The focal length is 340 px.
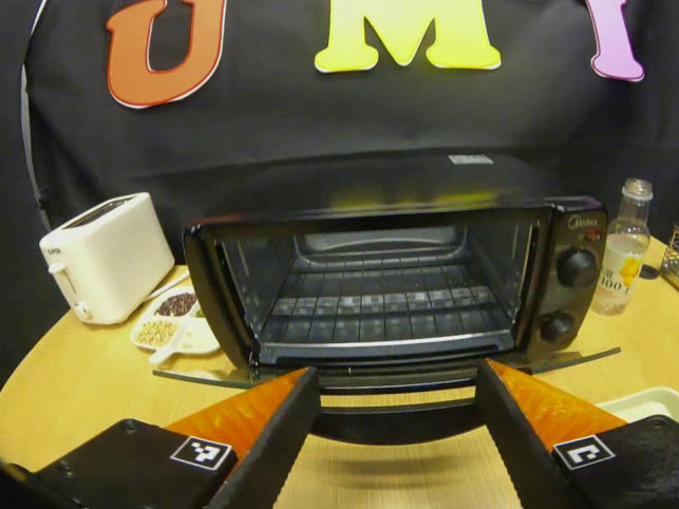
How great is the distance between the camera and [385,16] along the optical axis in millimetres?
459

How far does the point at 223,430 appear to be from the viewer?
9.7 centimetres

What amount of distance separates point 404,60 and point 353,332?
51.1 centimetres

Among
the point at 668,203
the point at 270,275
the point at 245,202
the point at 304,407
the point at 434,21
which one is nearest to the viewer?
the point at 304,407

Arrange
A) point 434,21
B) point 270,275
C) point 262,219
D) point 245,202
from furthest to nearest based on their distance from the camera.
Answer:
point 434,21, point 270,275, point 245,202, point 262,219

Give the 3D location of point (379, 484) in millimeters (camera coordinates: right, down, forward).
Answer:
(19, 206, 207)

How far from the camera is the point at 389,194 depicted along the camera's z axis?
0.253m

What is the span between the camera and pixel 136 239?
1.536ft

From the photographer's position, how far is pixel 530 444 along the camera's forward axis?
0.245 ft

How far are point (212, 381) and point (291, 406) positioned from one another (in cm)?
25.9

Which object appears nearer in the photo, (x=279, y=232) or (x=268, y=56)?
(x=279, y=232)

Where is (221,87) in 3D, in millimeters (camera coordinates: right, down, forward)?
(-231, -333, 519)

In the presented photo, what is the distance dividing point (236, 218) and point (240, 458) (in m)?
0.193

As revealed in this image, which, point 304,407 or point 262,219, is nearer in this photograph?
point 304,407

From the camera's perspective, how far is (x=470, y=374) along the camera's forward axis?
0.921 feet

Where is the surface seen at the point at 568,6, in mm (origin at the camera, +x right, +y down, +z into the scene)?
(437, -578, 383)

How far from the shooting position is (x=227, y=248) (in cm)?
26.8

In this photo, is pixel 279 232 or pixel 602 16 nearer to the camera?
pixel 279 232

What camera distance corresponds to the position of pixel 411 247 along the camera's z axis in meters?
0.454

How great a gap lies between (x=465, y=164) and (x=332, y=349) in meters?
0.257

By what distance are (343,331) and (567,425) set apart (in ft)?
0.857

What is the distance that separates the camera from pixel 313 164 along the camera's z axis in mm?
571

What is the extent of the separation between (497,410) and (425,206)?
0.520 feet
